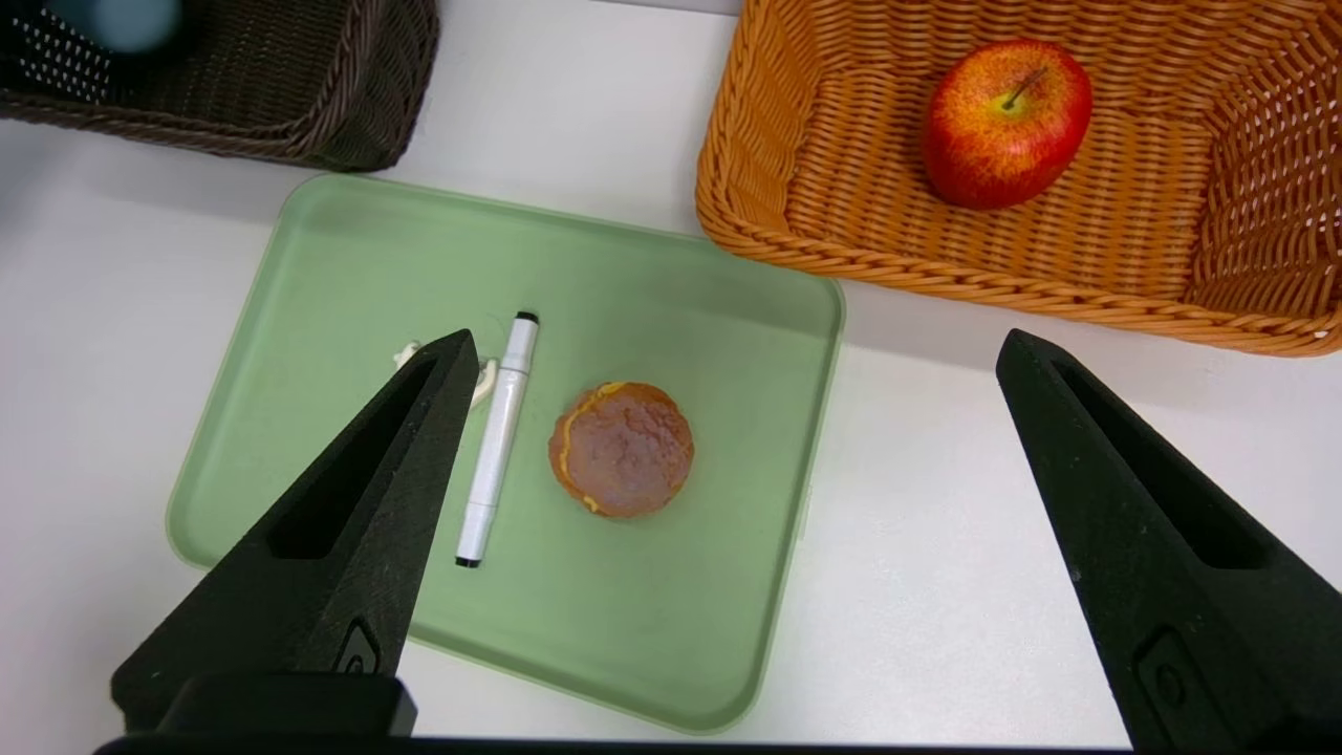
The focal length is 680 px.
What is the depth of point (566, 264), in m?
0.44
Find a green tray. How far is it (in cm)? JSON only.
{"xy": [650, 630], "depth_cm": 37.6}
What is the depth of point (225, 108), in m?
0.50
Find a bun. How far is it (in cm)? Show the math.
Location: (621, 450)
Edge pixels: (578, 500), (671, 397)
Size in pixels = √((671 − 578)² + (500 − 397)²) = 139 px
Physical size ≈ 7.3 cm
Distance from the camera = focal length × physical size / size in pixels = 680 × 7.3 / 139 = 35.7 cm
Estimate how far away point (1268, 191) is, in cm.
33.7
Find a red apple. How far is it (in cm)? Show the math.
Location: (1004, 122)
Edge pixels: (929, 106), (1081, 143)
Size in pixels = √((1081 − 929)² + (143 − 106)²) = 156 px
Physical size ≈ 7.3 cm
Distance from the camera = focal length × physical size / size in pixels = 680 × 7.3 / 156 = 31.8 cm
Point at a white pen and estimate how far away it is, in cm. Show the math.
Location: (498, 439)
Edge pixels: (467, 567), (527, 312)
Size in pixels = √((527 − 467)² + (567 − 312)²) = 262 px
Physical size ≈ 15.4 cm
Distance from the camera = focal length × physical size / size in pixels = 680 × 15.4 / 262 = 40.0 cm
